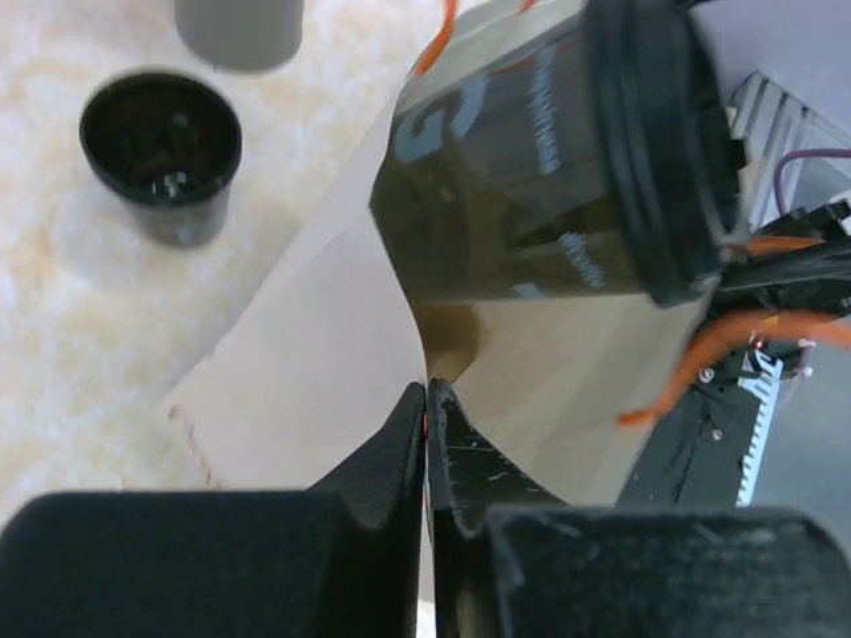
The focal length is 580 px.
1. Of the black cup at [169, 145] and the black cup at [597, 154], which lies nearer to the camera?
the black cup at [597, 154]
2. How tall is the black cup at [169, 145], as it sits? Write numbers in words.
four inches
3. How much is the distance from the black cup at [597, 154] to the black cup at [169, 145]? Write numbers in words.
fourteen inches
